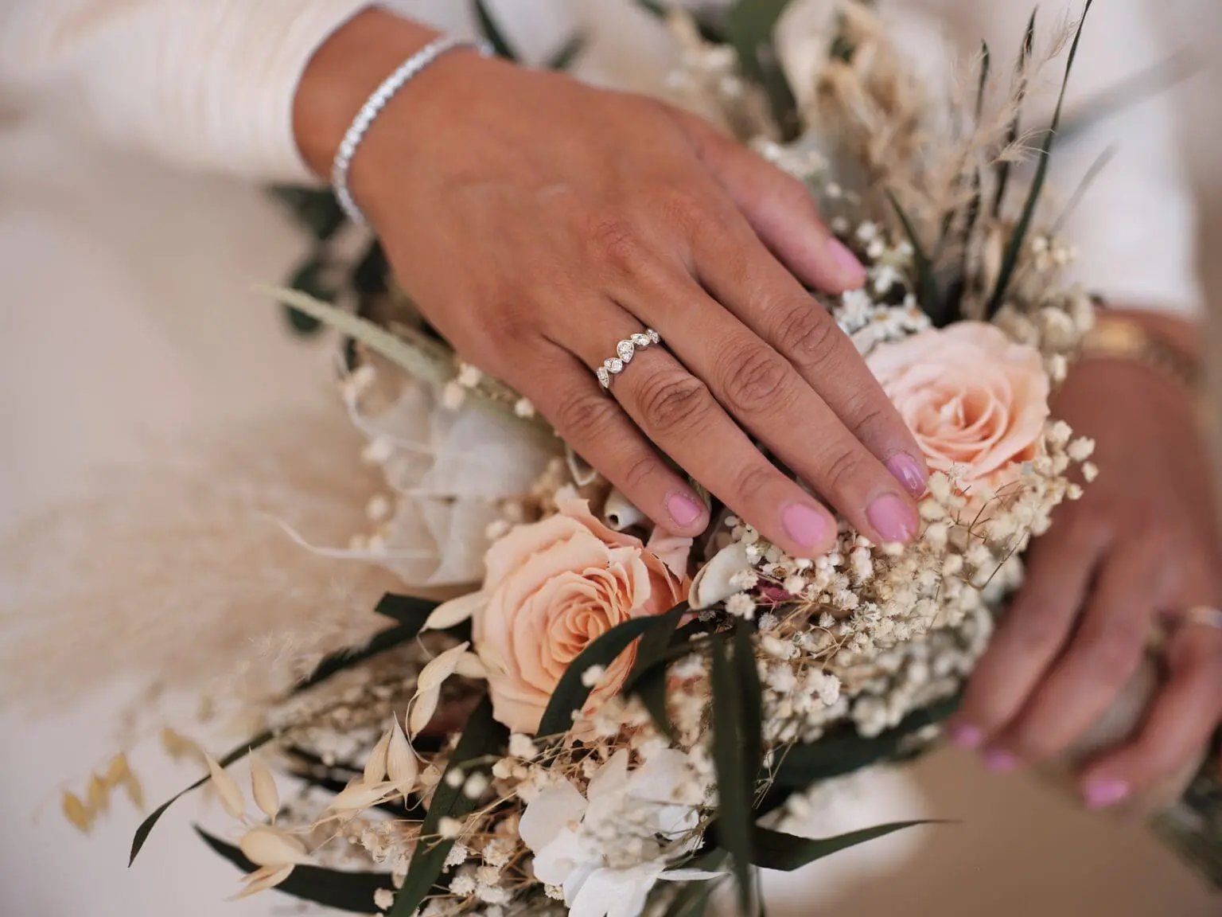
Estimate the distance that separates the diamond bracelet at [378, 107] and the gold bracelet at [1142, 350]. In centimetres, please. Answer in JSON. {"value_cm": 25.1}
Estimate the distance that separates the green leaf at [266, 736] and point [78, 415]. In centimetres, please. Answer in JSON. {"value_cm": 19.2}
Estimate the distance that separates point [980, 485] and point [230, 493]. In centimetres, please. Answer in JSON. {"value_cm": 21.0}
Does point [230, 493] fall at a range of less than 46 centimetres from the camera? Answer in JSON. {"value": true}
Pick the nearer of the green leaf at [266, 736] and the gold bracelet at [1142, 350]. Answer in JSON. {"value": "green leaf"}
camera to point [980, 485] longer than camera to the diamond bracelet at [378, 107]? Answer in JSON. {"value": false}
